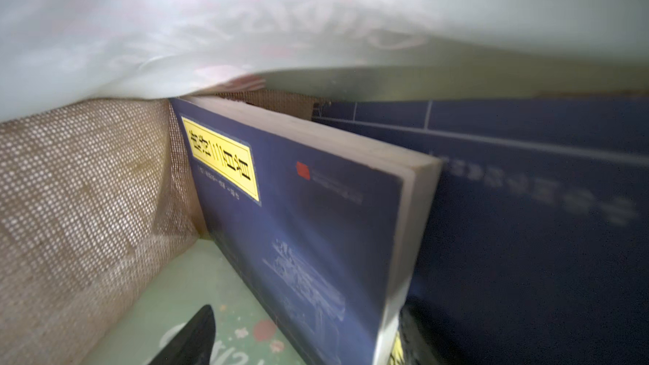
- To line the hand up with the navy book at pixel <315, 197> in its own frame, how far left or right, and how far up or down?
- 2 mm to the right and 39 mm up.
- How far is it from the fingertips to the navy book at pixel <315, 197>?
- Approx. 44 mm.
